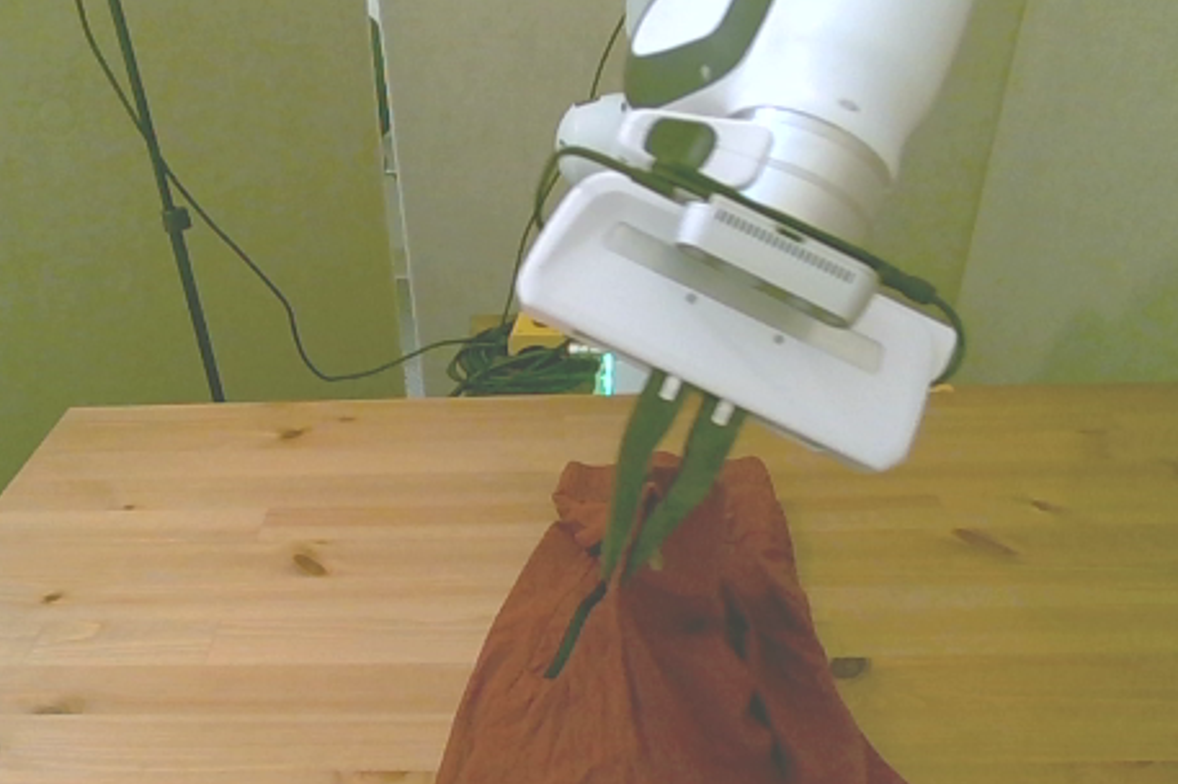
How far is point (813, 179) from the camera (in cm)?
45.1
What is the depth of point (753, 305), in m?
0.48
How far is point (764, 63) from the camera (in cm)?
48.1
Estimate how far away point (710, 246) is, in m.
0.47
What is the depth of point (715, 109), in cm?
51.4
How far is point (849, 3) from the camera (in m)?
0.46
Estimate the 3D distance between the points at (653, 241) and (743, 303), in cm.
5.2
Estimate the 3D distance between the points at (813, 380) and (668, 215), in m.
0.10
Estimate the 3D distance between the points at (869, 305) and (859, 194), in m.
0.05
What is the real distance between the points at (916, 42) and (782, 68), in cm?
5.9
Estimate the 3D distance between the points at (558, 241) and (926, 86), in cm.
18.6
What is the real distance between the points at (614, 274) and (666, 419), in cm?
7.3
